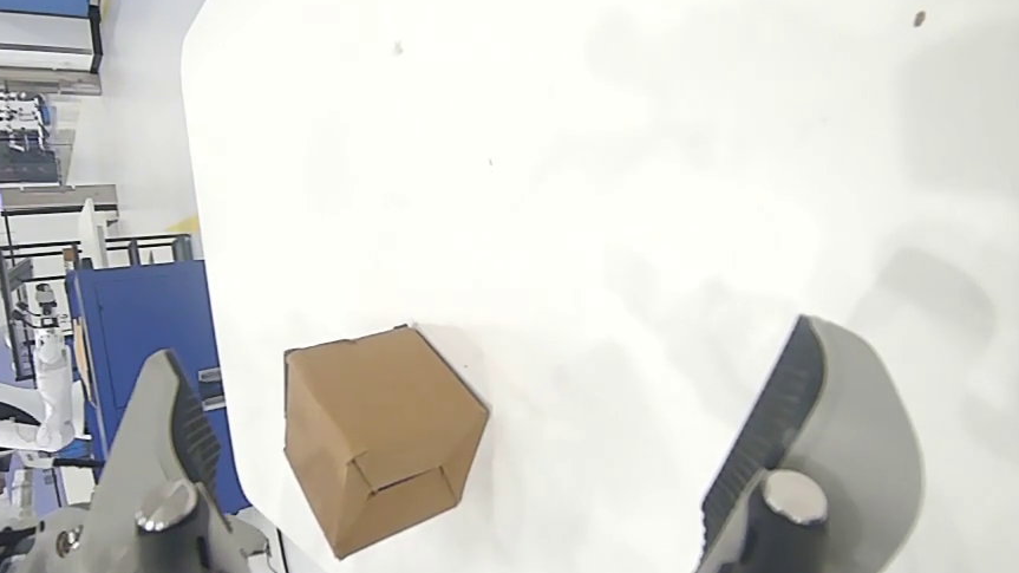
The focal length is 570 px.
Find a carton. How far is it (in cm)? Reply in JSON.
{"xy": [381, 444], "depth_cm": 27.0}
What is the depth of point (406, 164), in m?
0.34
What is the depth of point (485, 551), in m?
0.33
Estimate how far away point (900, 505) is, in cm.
7.4
